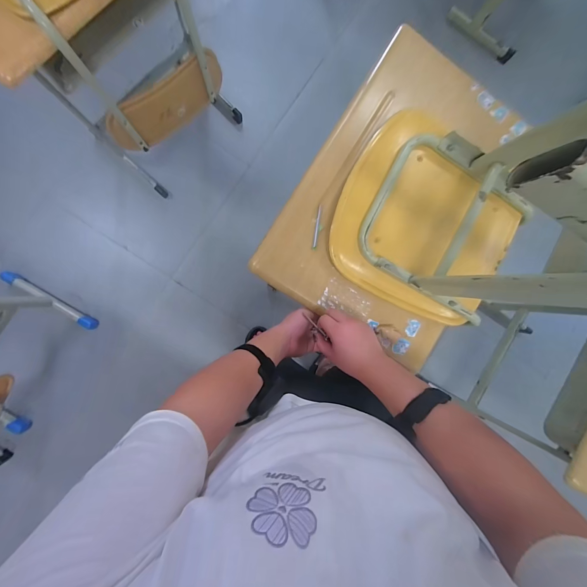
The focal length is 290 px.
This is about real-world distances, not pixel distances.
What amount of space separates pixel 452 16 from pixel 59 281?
7.497ft

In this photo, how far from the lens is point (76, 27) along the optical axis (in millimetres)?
535

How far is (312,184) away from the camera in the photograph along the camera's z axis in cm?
55.7

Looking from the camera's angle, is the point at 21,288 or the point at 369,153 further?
the point at 21,288

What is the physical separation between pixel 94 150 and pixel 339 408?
147.6cm

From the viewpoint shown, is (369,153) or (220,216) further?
(220,216)

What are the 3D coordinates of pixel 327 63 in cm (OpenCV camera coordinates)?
(16.3, -109.0, 138.4)

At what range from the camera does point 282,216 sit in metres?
0.549

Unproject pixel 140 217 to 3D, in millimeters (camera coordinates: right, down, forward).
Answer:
(-663, -330, 1261)

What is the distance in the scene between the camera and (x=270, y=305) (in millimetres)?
1347

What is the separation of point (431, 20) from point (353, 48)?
545 mm

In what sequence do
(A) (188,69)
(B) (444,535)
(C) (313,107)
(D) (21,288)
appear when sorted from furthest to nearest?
(C) (313,107), (D) (21,288), (A) (188,69), (B) (444,535)

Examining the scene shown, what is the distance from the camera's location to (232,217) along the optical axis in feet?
4.251

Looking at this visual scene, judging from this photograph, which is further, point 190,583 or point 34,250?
point 34,250

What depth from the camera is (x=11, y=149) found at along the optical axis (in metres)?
1.283

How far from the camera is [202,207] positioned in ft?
4.176

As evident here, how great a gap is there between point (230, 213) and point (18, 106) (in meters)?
1.018

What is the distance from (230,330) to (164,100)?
0.885 meters

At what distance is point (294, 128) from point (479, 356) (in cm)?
150.4

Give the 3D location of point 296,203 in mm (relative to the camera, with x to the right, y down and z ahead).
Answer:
(5, -170, 553)

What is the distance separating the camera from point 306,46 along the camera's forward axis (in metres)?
1.402

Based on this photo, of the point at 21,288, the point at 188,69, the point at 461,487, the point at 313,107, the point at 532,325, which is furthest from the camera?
the point at 532,325

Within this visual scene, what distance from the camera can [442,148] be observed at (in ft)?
1.826
